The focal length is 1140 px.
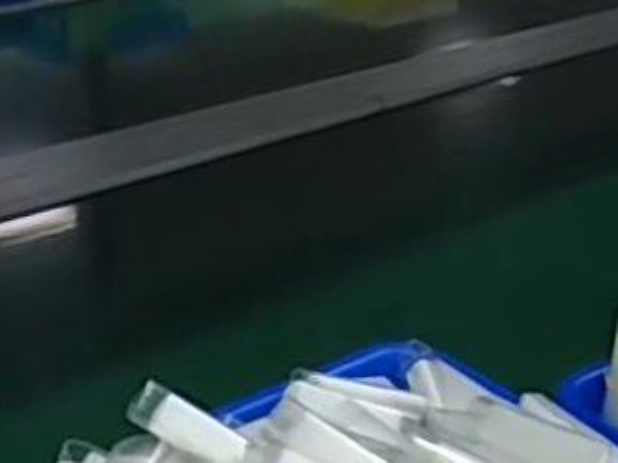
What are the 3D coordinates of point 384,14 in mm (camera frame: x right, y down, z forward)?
(122, -353, 1841)

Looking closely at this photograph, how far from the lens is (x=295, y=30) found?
1843mm

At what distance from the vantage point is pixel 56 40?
4.508 feet

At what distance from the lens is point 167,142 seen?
44.13 inches

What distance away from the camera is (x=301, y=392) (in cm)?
52.0

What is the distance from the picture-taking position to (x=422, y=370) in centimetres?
56.7

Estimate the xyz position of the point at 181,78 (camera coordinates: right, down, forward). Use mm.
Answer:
(-208, -250, 1837)

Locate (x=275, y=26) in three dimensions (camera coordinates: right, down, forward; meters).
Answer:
(-0.055, -0.333, 1.833)

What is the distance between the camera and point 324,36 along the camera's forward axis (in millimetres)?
1857

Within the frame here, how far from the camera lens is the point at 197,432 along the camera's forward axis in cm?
43.9

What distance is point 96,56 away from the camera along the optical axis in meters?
1.39

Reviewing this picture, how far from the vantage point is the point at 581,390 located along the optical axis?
0.58 metres
